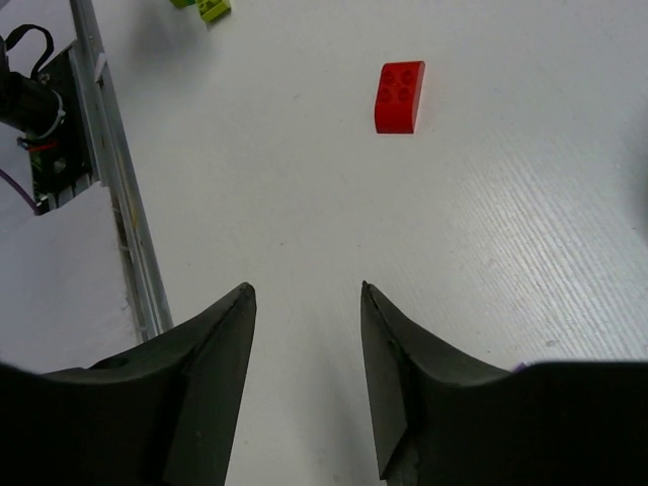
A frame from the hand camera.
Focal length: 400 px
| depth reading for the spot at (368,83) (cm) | 35 |
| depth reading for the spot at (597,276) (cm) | 26 |
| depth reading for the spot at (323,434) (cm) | 30 |
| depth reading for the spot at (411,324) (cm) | 10 |
